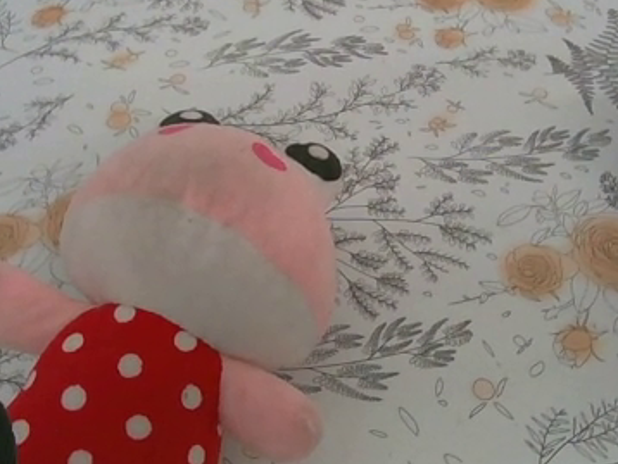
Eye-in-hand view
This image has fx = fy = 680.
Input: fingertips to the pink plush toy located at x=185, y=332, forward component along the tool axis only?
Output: Approx. 12.3 cm
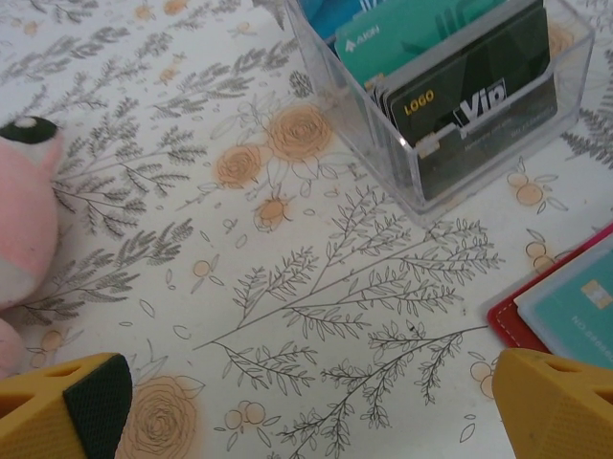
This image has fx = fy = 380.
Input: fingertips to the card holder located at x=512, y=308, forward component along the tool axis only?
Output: Approx. 6.6 cm
